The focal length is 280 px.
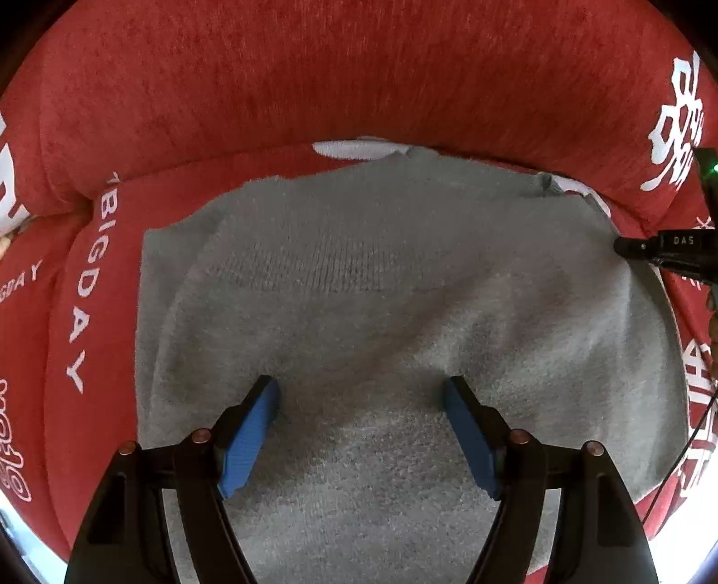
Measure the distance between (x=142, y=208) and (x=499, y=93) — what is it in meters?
0.294

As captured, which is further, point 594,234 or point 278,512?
point 594,234

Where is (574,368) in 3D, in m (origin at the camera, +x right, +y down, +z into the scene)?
(0.124, 0.042, 0.121)

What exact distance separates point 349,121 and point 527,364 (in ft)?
0.627

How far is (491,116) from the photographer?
6.27 inches

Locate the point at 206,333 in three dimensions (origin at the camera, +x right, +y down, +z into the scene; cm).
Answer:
(-7.7, 2.0, 12.4)

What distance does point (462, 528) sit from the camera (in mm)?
88

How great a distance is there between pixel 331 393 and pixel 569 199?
0.257 meters

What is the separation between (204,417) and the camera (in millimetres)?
105

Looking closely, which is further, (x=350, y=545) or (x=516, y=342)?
(x=516, y=342)

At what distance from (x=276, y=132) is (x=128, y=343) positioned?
18.5 centimetres

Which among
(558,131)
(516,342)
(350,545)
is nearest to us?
(350,545)

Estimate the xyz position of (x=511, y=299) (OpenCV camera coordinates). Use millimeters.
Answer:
(83, 3, 136)

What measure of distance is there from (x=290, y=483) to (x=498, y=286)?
140mm

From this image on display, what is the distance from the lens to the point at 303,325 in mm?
132

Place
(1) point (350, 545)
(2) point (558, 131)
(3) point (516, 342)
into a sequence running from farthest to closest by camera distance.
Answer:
(2) point (558, 131) > (3) point (516, 342) > (1) point (350, 545)

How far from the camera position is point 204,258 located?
5.49 inches

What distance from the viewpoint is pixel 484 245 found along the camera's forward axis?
0.518ft

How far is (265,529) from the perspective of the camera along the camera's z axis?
0.276 ft

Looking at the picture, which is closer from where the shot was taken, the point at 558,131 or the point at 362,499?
the point at 362,499

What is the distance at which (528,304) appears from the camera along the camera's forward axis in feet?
0.443

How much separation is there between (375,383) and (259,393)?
1.92 inches

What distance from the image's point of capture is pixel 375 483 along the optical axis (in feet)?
0.321
